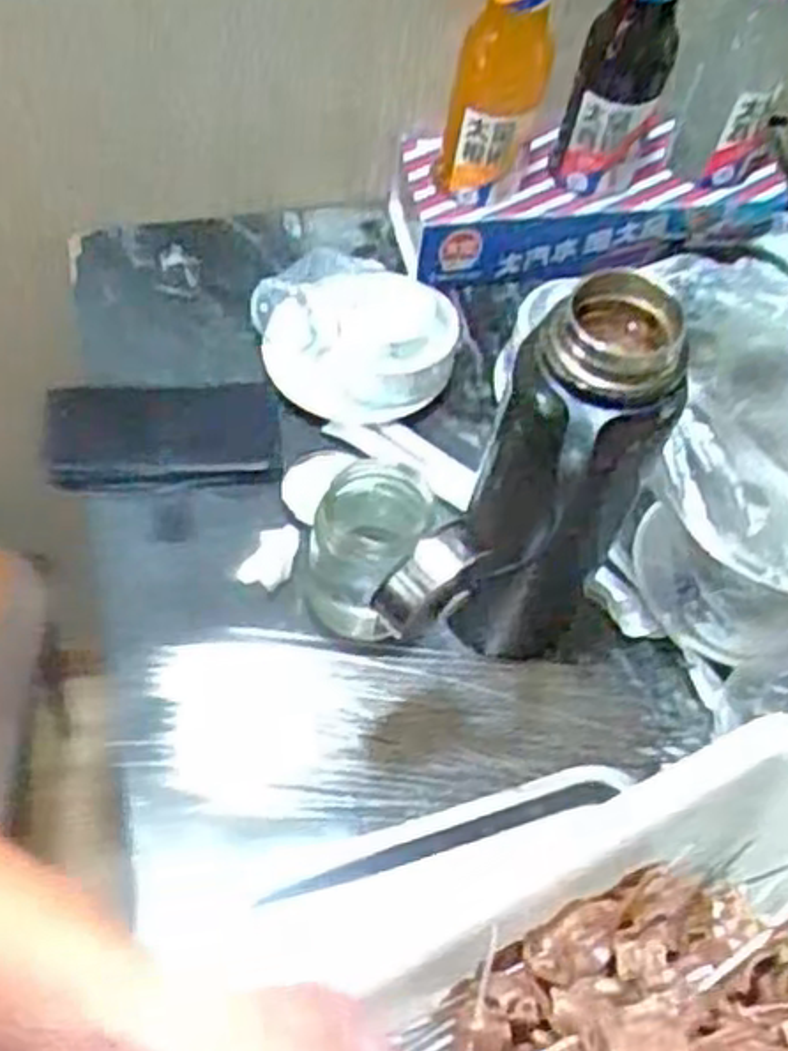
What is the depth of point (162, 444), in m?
0.80
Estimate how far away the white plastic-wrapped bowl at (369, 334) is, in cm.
79.9
